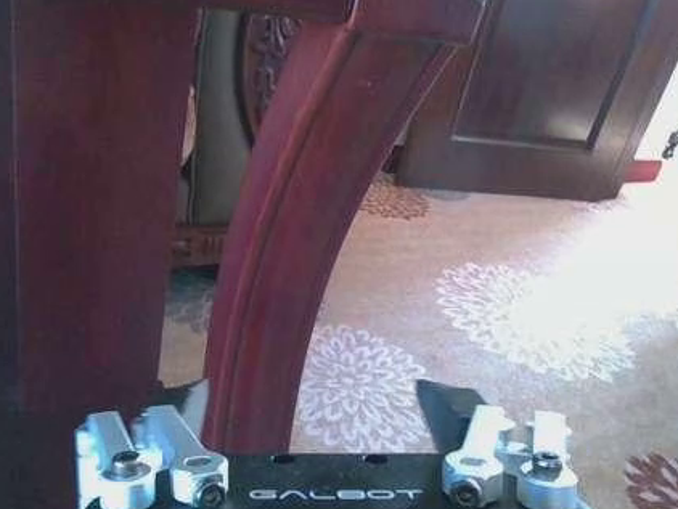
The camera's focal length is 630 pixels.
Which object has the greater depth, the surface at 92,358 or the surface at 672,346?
surface at 672,346

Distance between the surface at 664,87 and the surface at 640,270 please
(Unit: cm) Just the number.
71

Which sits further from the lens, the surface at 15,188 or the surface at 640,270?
surface at 640,270

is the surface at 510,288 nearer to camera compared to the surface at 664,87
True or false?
true

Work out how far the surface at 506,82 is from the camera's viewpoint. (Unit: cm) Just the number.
193

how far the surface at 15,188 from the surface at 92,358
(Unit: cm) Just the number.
25

